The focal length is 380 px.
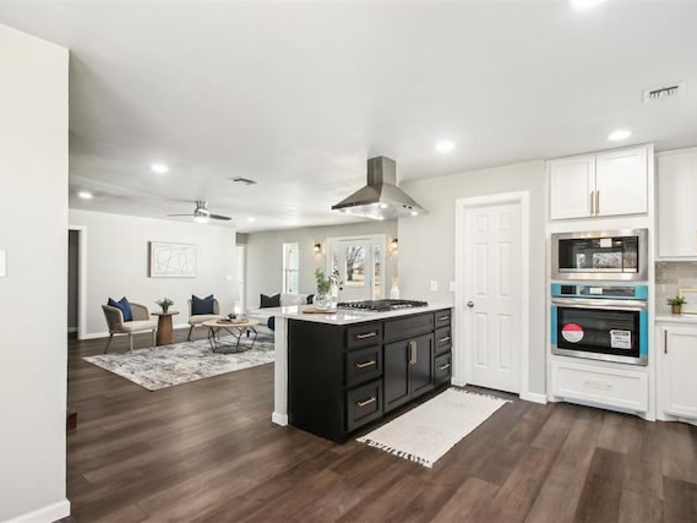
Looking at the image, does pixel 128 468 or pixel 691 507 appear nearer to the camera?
pixel 691 507

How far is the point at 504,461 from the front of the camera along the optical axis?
257 centimetres

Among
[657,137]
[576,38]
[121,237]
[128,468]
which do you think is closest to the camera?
[576,38]

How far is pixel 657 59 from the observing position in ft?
6.60

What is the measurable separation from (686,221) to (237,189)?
5055 millimetres

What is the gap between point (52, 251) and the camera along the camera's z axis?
195 cm

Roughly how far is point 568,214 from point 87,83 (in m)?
3.99

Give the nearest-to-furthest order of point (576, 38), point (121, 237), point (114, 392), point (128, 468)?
point (576, 38) < point (128, 468) < point (114, 392) < point (121, 237)

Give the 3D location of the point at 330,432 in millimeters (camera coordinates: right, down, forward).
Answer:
(-136, 1295, 2888)

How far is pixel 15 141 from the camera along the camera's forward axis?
1846 millimetres

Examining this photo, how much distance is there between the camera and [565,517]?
6.51 ft

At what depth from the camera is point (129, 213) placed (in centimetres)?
745

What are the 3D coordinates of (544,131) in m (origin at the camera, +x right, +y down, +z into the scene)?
(1.58, -1.04, 3.05)

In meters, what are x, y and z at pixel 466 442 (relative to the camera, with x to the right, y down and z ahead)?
(0.88, 1.36, 2.85)

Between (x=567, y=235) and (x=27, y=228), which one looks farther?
(x=567, y=235)

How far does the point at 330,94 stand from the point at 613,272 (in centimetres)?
290

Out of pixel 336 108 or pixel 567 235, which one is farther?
pixel 567 235

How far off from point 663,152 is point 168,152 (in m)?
4.63

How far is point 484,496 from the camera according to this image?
2166 millimetres

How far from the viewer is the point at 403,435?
2.96 m

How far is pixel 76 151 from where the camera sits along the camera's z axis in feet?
12.3

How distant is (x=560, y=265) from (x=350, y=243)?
5.57 meters

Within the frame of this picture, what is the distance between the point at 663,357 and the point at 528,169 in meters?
2.06
